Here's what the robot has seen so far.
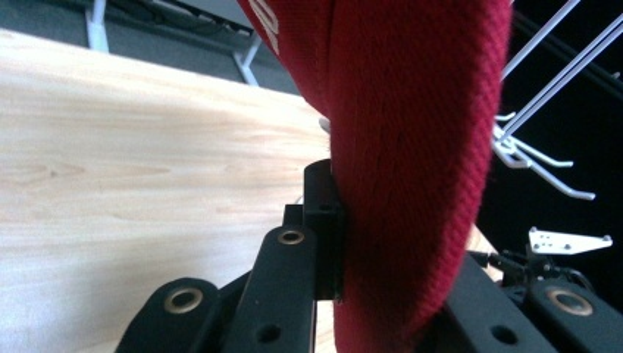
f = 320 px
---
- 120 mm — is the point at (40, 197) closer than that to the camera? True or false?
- false
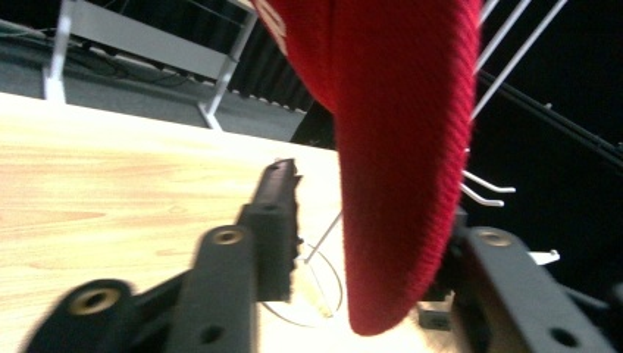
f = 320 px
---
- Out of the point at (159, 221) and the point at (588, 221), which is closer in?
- the point at (159, 221)
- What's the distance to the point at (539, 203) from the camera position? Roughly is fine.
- ~1096 mm
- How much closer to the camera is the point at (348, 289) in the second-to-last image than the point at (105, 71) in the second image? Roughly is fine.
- 1606 mm
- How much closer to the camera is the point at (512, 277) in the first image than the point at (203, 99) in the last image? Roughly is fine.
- 1593 mm
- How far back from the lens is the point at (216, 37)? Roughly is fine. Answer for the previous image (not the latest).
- ~1966 mm
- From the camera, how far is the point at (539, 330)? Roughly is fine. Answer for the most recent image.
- ~50 mm
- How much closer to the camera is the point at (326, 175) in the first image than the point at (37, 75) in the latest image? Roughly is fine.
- 1269 mm
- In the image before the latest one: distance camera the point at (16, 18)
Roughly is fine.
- ~1194 mm
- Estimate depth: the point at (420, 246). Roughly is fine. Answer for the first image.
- ~58 mm
